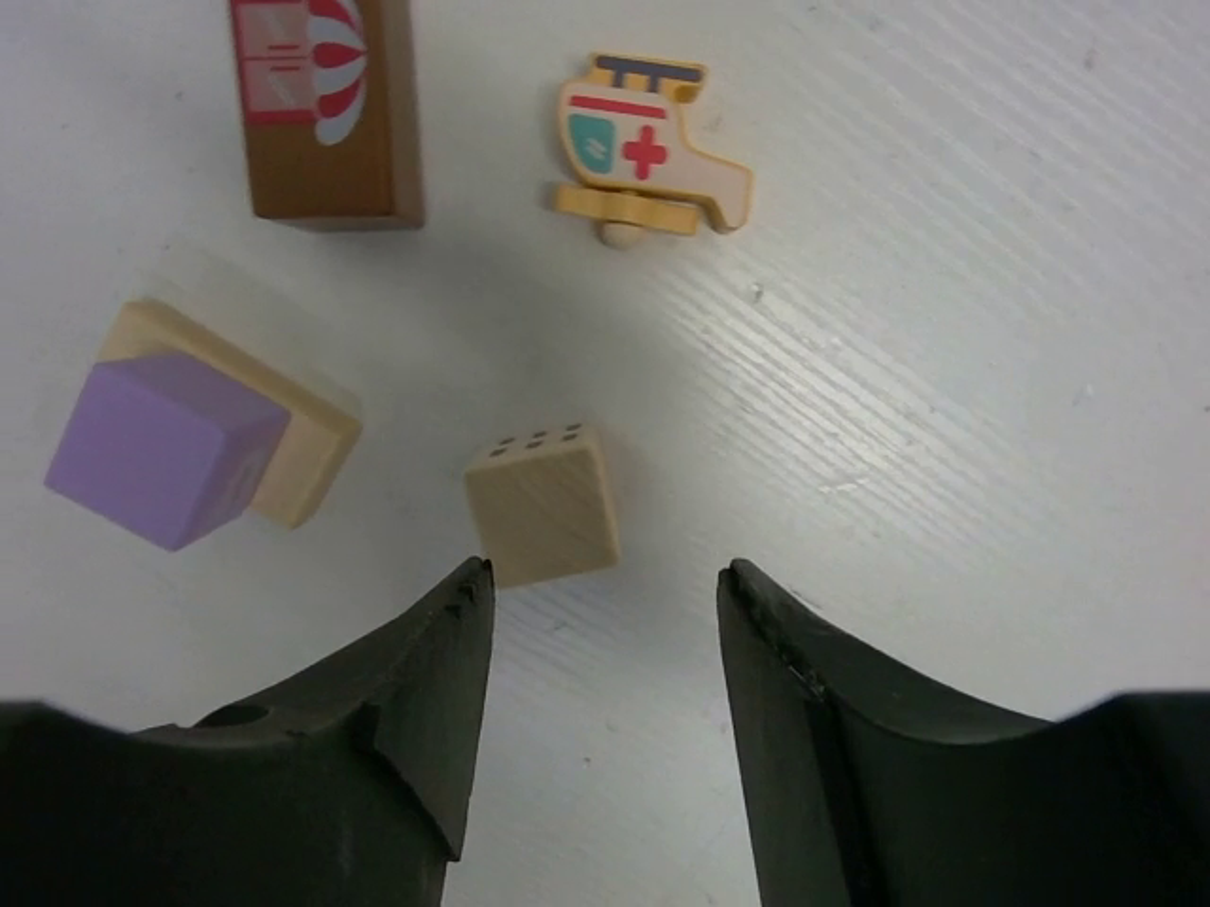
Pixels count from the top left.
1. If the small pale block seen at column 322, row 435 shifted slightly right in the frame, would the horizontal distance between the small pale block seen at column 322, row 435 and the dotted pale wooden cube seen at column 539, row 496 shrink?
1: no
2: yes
2
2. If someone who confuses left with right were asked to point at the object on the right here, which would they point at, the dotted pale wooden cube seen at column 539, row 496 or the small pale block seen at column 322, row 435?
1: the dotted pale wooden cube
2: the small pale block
2
